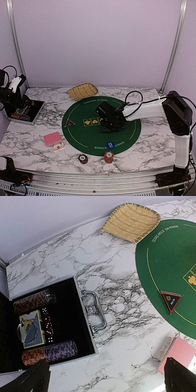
Which one's further back, the open black metal case at (84, 331) or the spot at (97, 208)? Format: JSON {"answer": "spot at (97, 208)"}
The spot at (59, 350) is how far from the camera? Measure in inches. Format: JSON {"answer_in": 10.9}
What is the distance between the spot at (178, 368) and the open black metal case at (84, 331), measured point to point? Measure in inches. Format: JSON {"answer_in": 10.1}
How far back from the lens is the spot at (87, 353)? Measure in inches. Format: JSON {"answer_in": 11.2}
i need the depth for the spot at (117, 384)
Measure in inches. Format: JSON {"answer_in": 10.7}
Given the spot at (57, 333) and the spot at (178, 368), return the one farther from the camera. Format: JSON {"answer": "spot at (57, 333)"}
Estimate the camera's range to the spot at (4, 201). Measure in inches. Format: JSON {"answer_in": 10.9}
How distant is the spot at (97, 208) from the spot at (87, 353)? Measure in inches. Format: JSON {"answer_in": 19.3}
